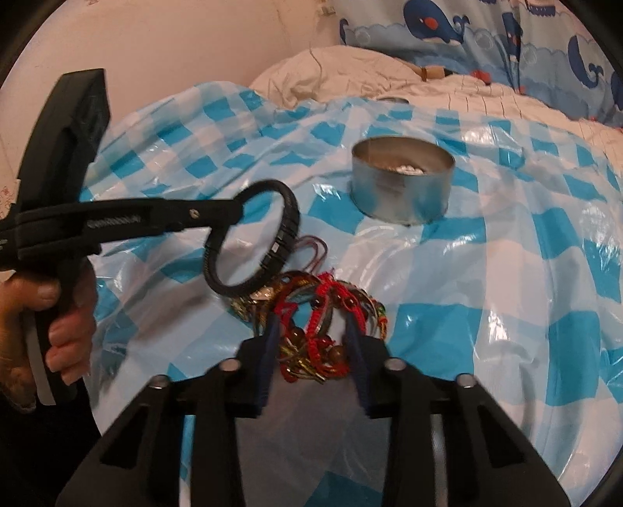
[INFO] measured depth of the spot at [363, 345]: 0.09m
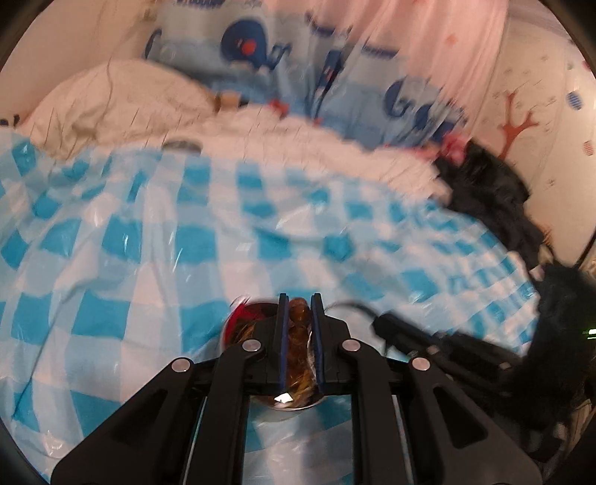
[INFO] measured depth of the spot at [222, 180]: 0.42m
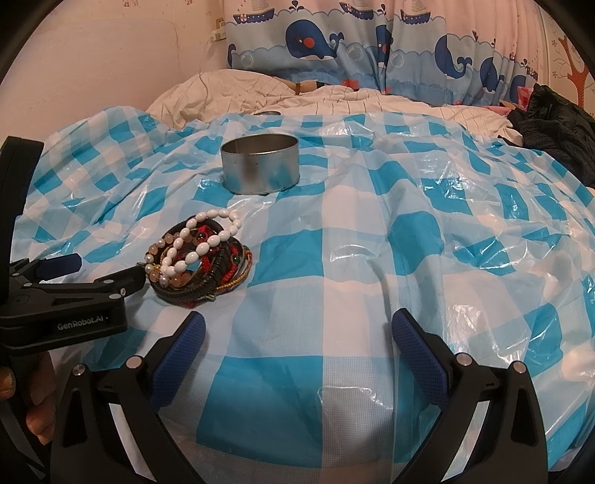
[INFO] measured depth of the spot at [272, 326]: 0.12m
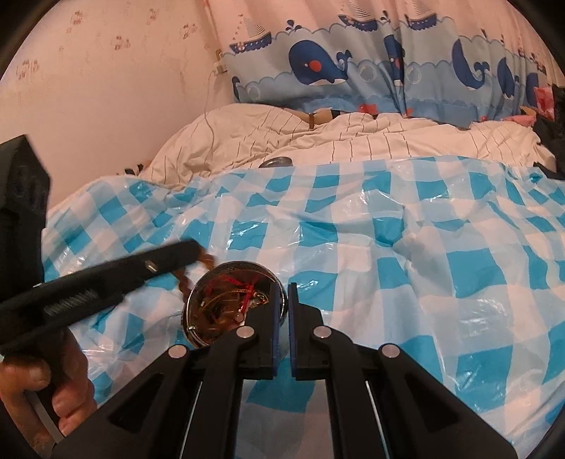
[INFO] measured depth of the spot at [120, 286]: 0.08m
